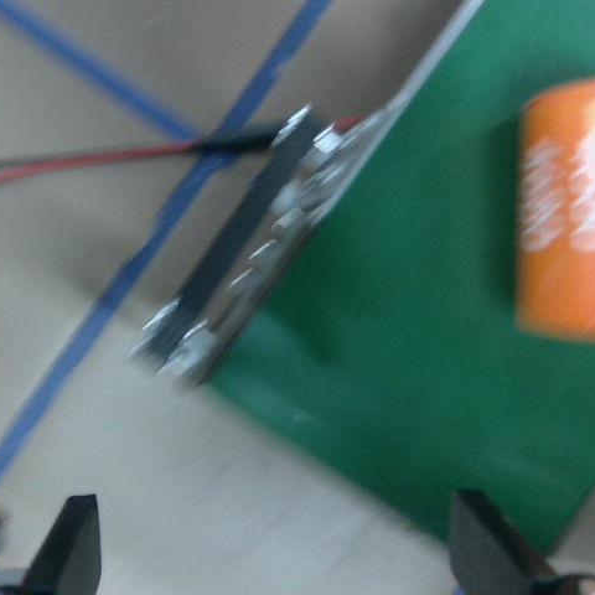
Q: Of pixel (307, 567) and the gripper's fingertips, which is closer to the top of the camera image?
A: The gripper's fingertips are closer to the top edge than pixel (307, 567).
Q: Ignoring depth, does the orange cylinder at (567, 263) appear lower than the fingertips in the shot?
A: No.
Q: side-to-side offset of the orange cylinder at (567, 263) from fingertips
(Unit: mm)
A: Something like 108 mm right.
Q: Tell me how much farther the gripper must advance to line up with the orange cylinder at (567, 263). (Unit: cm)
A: About 5.1 cm, forward only.
